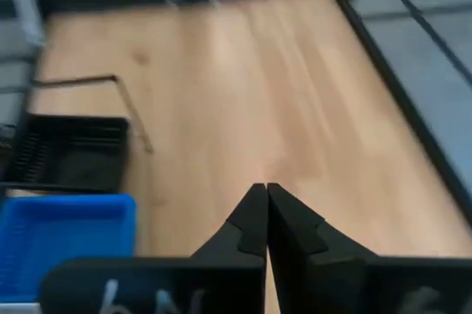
Operator: If the photo were flipped vertically, which side would the black basket at x=68, y=158 be on, right or left? Format: JSON
Robot: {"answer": "left"}
Operator: If you counted objects on each side of the photo's vertical midline, which side's count, left or right, would include the blue basket at x=52, y=229? Format: JSON
Robot: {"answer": "left"}
